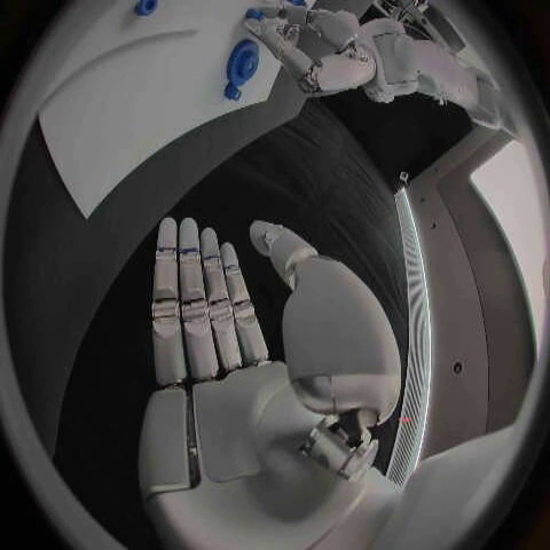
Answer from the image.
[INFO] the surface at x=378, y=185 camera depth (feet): 5.8
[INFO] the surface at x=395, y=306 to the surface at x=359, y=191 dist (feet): 3.2
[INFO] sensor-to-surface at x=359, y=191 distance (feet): 4.3
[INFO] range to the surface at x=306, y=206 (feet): 2.9
